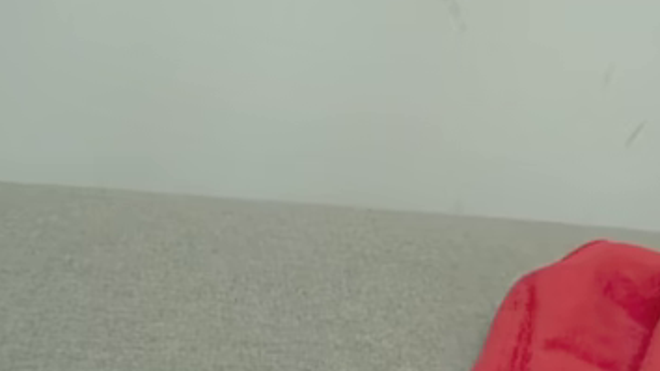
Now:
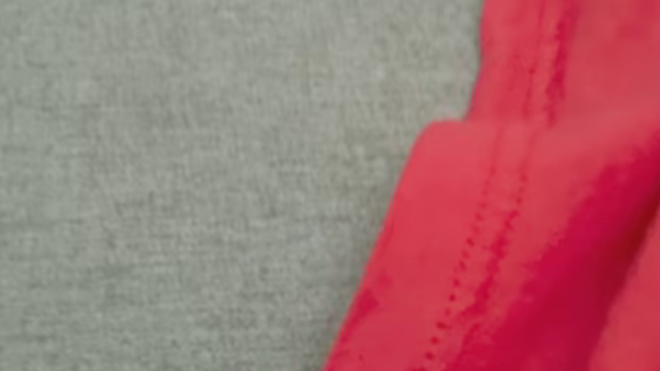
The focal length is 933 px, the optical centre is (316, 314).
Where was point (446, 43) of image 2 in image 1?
out of view
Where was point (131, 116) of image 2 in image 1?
out of view
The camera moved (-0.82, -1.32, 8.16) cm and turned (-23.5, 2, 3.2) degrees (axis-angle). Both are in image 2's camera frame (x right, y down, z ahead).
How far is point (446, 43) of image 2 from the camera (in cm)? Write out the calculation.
Same point in image 1: out of view, so can't triangulate
Depth by eye ≈ 18.4 cm
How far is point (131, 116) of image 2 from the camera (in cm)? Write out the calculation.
Same point in image 1: out of view, so can't triangulate
Depth by eye ≈ 16.7 cm
